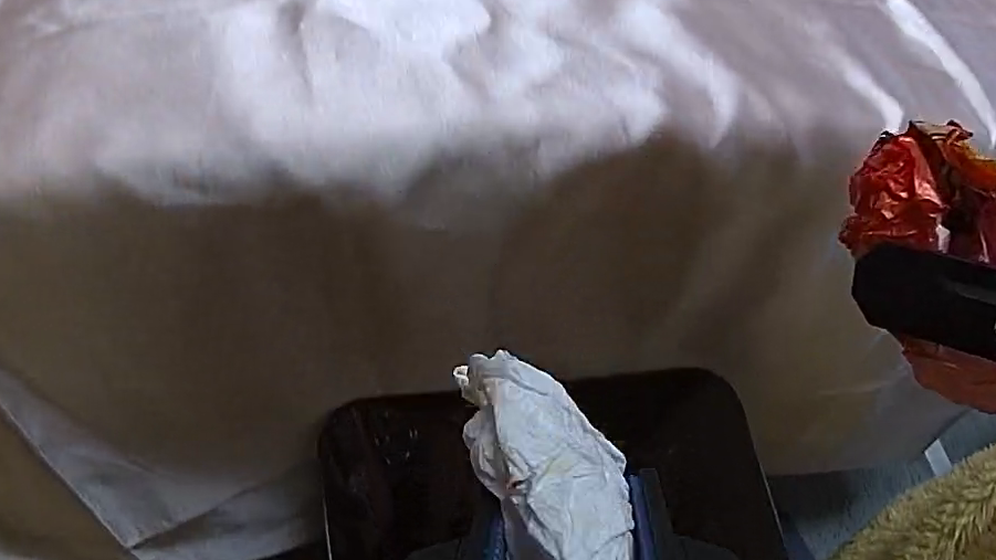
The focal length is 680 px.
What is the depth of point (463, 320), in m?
0.215
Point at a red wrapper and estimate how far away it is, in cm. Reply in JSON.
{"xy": [924, 190], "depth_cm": 12.6}
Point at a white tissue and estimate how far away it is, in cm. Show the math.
Location: (556, 479)
Edge pixels: (505, 528), (631, 509)
Apparent size = √((631 − 505)² + (528 − 509)²) = 127 px
Real size ≈ 1.8 cm
Depth = focal length × real size ÷ apparent size = 680 × 1.8 ÷ 127 = 9.6 cm
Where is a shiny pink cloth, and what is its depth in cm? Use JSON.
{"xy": [144, 116], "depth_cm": 12.7}
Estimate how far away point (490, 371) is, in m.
0.113
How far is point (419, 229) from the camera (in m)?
0.168
